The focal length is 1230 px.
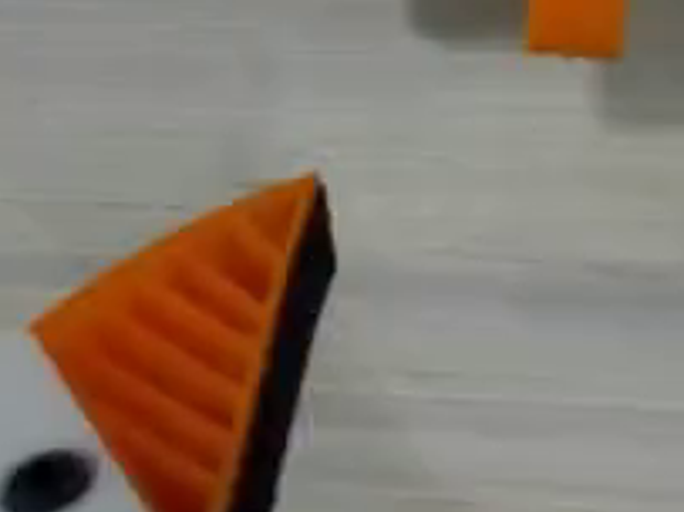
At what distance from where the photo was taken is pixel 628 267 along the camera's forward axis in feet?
1.178

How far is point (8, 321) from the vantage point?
419 millimetres

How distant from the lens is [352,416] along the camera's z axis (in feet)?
1.335

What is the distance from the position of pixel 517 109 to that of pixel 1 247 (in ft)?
0.541

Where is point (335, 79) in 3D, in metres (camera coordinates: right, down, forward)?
(-0.002, -0.050, 0.350)

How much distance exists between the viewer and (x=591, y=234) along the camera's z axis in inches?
14.02

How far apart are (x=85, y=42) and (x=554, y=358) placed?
165mm

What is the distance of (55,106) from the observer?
1.229 feet

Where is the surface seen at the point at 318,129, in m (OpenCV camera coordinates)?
(-0.006, -0.036, 0.359)

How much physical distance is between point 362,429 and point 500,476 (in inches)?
1.85

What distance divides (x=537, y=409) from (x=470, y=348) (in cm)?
3.0

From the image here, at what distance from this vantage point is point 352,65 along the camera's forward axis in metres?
0.347

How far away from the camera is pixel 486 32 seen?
333 mm

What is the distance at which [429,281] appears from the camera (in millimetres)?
377

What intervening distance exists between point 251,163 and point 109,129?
0.136 feet

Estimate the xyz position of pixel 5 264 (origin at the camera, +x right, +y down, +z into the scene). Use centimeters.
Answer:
(-10.0, 0.1, 40.6)

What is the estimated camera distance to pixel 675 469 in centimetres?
39.2
